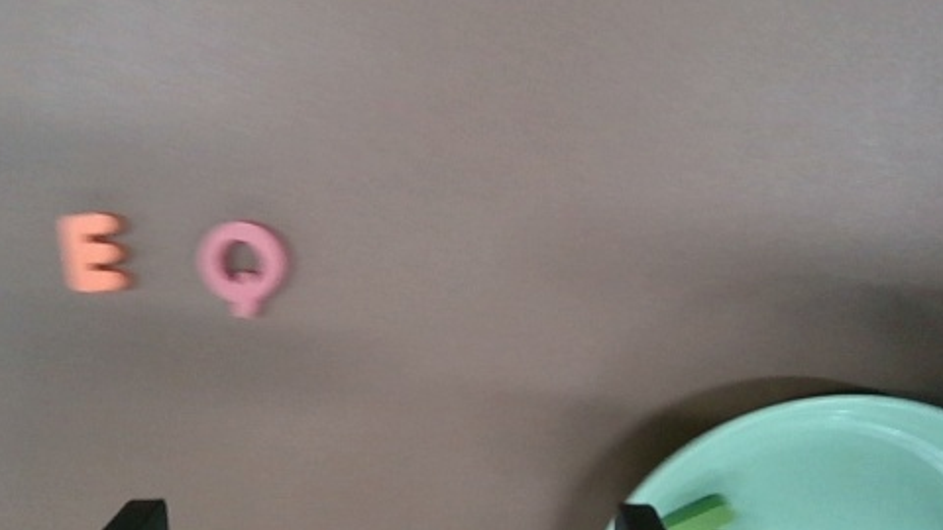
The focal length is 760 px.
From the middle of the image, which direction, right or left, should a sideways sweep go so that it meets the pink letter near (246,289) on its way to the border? left
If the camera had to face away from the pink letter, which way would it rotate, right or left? right
